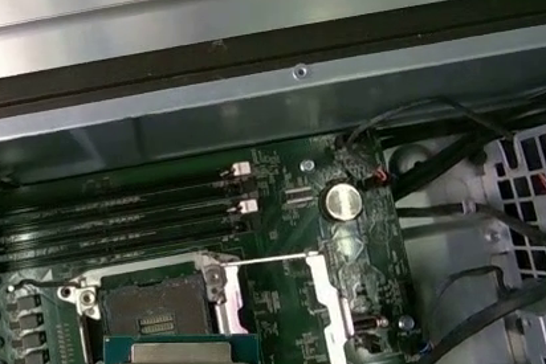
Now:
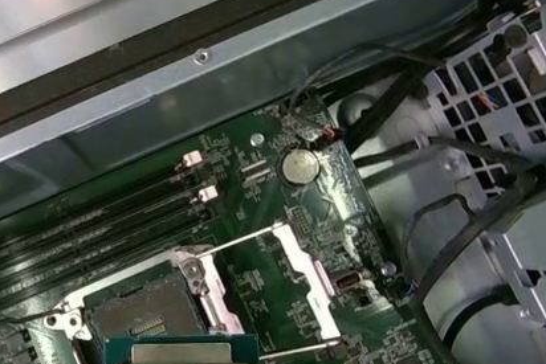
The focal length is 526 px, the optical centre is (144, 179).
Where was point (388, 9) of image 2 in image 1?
[481, 69]
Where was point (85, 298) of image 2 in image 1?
[103, 278]
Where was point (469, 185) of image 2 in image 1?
[505, 261]
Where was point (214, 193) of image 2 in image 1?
[254, 208]
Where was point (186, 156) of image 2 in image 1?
[235, 165]
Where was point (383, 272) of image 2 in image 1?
[400, 324]
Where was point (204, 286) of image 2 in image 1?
[222, 295]
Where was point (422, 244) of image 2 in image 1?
[446, 307]
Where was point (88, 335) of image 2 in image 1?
[97, 315]
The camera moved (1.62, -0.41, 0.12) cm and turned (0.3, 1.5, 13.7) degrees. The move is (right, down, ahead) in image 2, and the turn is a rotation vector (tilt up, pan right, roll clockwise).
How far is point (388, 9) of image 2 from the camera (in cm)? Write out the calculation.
In image 1: (481, 69)
Lens distortion: small
Without the rotation = (481, 69) rotated by (-0.3, -1.5, -13.7) degrees = (427, 0)
Disparity in x = 427 - 388 = 39 px
Pixels from centre = 427 - 144 = 283 px
Depth = (focal length · move right - pixels from centre · move ahead) / disparity = (526 · 1.62 - 283 · 0.12) / 39 = (852.12 - 33.96) / 39 = 818.16 / 39 = 21.0 cm
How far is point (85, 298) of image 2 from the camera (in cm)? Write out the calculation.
In image 1: (103, 278)
Lens distortion: small
Without the rotation = (103, 278) rotated by (-0.3, -1.5, -13.7) degrees = (114, 290)
Disparity in x = 114 - 85 = 29 px
Pixels from centre = 114 - 144 = -30 px
Depth = (focal length · move right - pixels from centre · move ahead) / disparity = (526 · 1.62 - (-30) · 0.12) / 29 = (852.12 - (-3.6)) / 29 = 855.72 / 29 = 29.5 cm
